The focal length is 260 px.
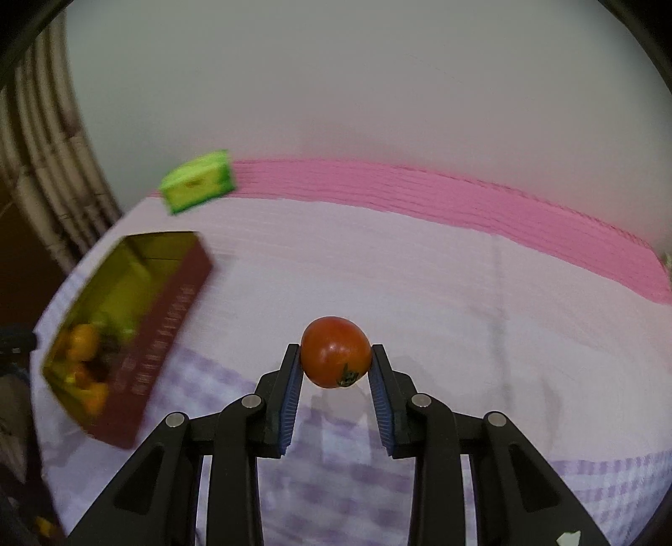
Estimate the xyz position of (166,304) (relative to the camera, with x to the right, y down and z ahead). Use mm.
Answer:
(-147, 19, 195)

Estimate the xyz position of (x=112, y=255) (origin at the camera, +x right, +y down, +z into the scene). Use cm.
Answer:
(-31.2, -3.9, 26.5)

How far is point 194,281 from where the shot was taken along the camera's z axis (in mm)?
238

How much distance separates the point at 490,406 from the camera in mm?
147

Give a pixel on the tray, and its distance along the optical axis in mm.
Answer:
(167, 294), 196 mm

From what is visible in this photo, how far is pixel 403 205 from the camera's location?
320mm

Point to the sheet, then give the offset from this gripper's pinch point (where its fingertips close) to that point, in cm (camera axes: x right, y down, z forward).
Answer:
(461, 198), offset (18.0, -15.7, 19.3)

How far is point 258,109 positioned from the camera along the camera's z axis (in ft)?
1.317

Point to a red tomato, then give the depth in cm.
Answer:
[334,350], 10.1 cm

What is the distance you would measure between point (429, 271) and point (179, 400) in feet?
0.833

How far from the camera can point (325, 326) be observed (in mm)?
110

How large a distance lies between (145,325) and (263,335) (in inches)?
4.10

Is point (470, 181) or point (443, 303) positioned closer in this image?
point (443, 303)

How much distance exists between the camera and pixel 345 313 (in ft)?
0.717

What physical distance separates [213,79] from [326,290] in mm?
502

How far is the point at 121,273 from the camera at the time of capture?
0.924ft

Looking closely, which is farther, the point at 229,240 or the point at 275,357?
the point at 229,240

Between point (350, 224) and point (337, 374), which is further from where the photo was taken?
point (350, 224)

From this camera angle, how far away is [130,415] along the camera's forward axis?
0.142 m

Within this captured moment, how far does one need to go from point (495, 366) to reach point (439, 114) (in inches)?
13.91
